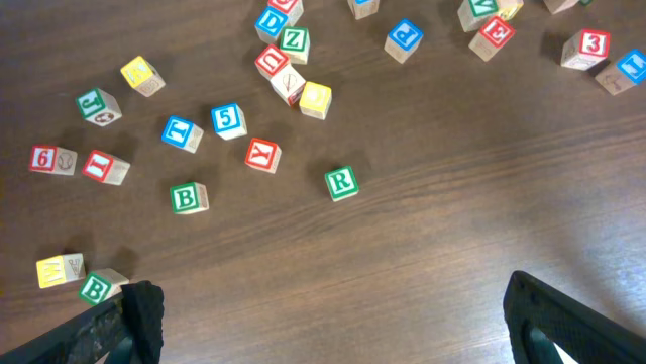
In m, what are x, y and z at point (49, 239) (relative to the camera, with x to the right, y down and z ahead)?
(-0.334, 0.069, 0.396)

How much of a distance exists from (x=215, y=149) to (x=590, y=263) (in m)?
0.452

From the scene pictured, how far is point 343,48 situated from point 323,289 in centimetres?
29.4

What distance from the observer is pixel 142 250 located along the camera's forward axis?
38.9cm

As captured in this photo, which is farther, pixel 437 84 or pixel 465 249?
pixel 437 84

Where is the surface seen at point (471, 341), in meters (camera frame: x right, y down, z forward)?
(0.163, 0.175, 0.358)

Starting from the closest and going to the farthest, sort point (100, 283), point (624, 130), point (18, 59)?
point (100, 283) < point (624, 130) < point (18, 59)

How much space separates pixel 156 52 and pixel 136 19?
0.186 ft

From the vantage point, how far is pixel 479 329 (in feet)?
1.179

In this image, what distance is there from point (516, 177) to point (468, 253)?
0.105m

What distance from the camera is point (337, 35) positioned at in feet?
1.357

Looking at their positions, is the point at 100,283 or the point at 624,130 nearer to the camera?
the point at 100,283

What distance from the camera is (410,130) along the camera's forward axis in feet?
1.288

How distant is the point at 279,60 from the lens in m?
0.380

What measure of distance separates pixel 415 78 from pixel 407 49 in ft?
0.134

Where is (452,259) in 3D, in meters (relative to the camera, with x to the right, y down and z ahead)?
(0.146, 0.087, 0.371)

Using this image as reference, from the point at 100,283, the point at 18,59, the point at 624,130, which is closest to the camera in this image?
the point at 100,283

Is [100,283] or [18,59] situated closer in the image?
[100,283]

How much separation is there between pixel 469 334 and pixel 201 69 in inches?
17.66

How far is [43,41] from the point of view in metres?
0.433

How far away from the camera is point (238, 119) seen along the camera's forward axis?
37.3 centimetres

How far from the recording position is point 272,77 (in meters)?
0.379

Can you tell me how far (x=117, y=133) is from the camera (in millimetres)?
410
